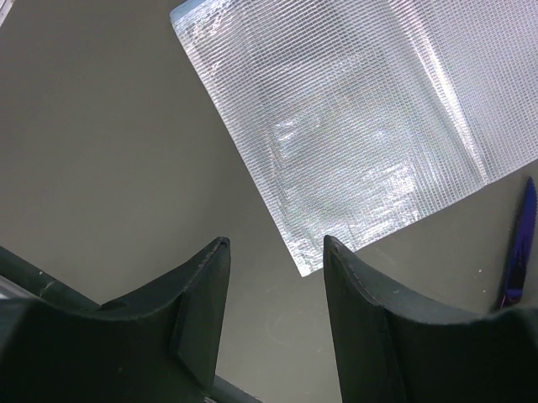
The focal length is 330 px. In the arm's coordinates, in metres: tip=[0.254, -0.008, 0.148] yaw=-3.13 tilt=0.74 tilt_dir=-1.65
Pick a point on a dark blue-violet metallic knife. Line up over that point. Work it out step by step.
Dark blue-violet metallic knife: pixel (524, 231)
Spot straight below the gripper: (264, 203)
Gap right in the image ≈ 0.236 m
Gap up in the image ≈ -0.031 m
Image right, in the arm's axes = (cos(yaw), sin(yaw)) = (cos(-3.13), sin(-3.13)) = (-1.000, -0.012)
Image up, in the arm's axes = (-sin(yaw), cos(yaw)) = (0.012, -1.000)
Move = gap right × image right + gap up × image up = 0.236 × (-1.000, -0.012) + (-0.031) × (0.012, -1.000) = (-0.236, 0.028) m
Goal = tip + move = (0.254, -0.008) + (-0.236, 0.028) = (0.018, 0.020) m
Length of the move = √((-0.236)² + 0.028²) = 0.238 m
Lined up already (within 0.02 m)? 0.238 ≥ 0.02, so no
